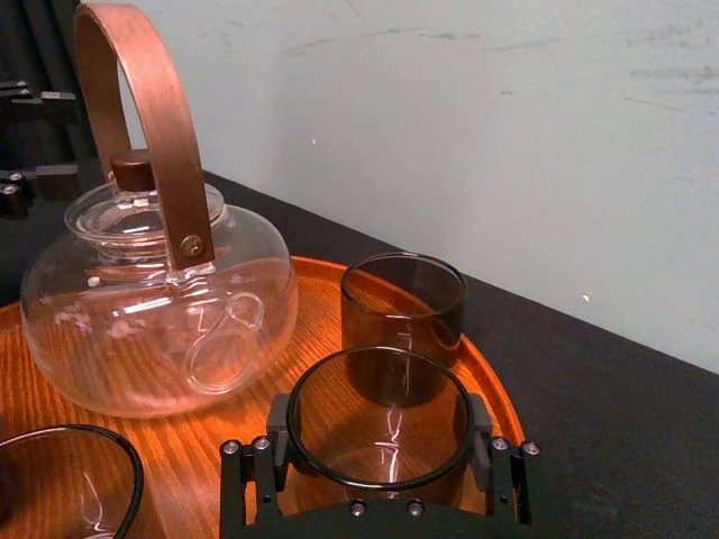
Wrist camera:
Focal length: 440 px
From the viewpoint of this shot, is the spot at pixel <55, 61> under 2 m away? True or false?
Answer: true
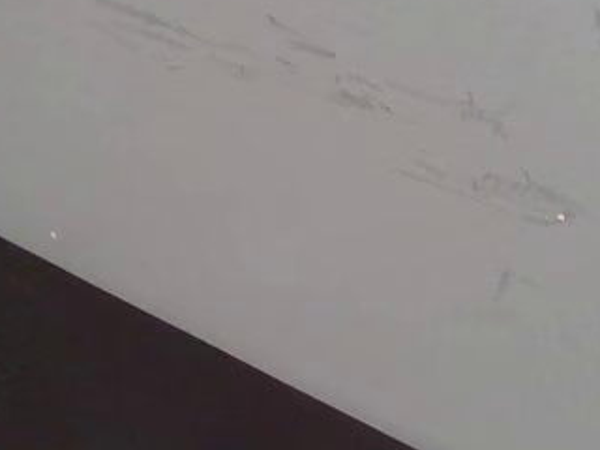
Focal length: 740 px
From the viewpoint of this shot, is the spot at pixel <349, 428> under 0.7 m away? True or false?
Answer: true
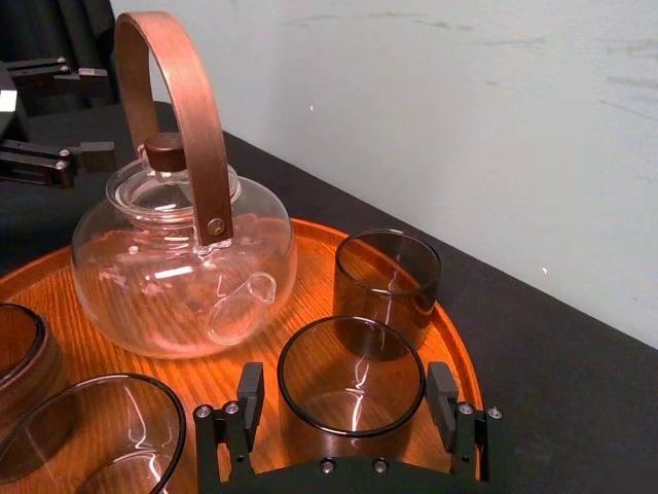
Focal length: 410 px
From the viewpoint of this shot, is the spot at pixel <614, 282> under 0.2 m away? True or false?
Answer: false
